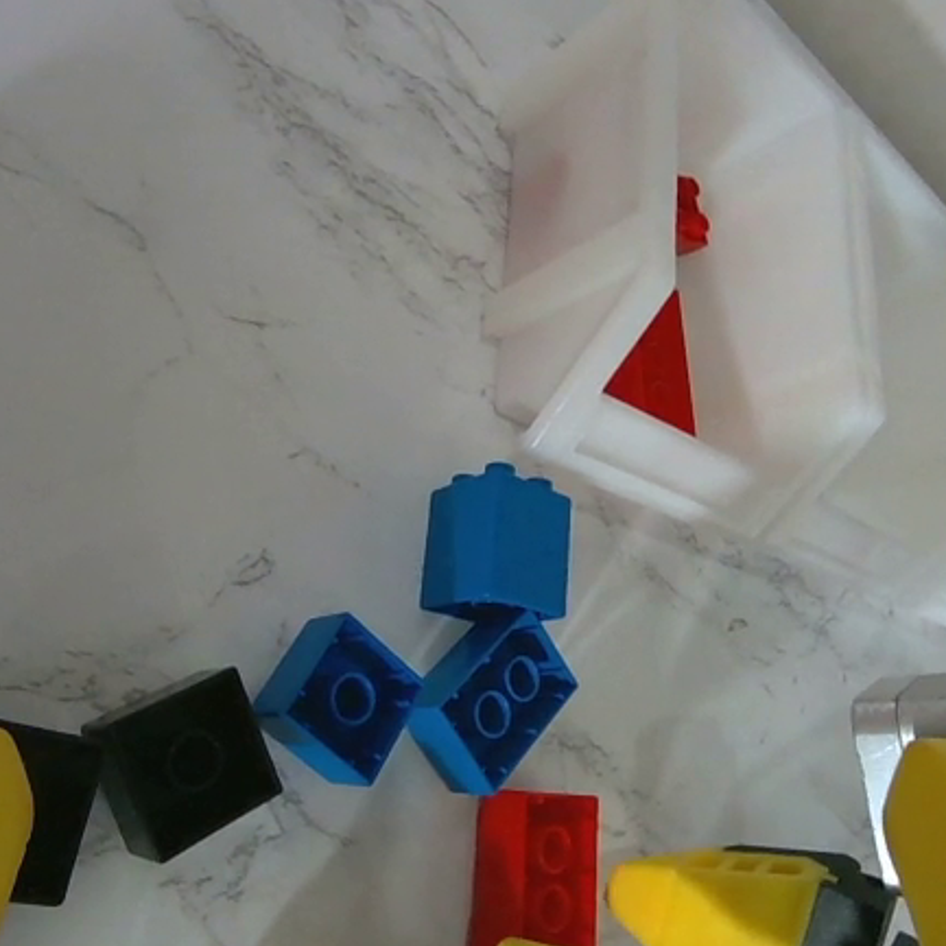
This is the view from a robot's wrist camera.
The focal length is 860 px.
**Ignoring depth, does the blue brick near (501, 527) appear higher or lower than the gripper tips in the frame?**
higher

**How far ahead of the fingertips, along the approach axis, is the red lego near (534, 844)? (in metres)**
0.099

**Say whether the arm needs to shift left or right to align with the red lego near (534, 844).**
right

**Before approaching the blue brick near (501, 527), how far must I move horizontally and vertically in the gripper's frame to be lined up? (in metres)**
right: 0.012 and down: 0.052

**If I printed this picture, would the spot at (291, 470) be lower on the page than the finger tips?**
no

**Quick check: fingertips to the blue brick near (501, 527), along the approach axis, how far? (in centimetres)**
14.4

